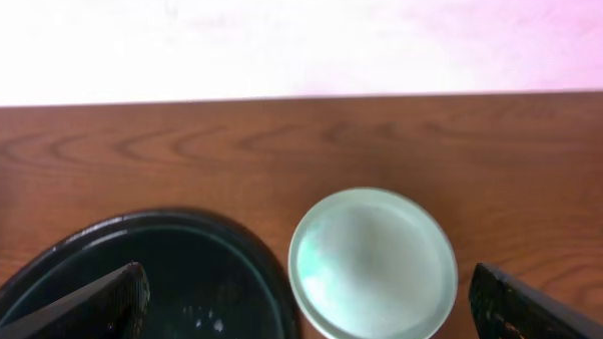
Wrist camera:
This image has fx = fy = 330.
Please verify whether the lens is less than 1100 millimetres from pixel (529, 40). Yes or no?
yes
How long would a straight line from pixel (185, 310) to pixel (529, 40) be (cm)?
About 59 centimetres apart.
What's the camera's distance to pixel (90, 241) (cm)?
41 centimetres from the camera.
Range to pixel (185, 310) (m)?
0.36 metres.
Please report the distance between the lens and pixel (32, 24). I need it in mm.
456 millimetres or so.
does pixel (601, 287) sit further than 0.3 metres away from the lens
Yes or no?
yes
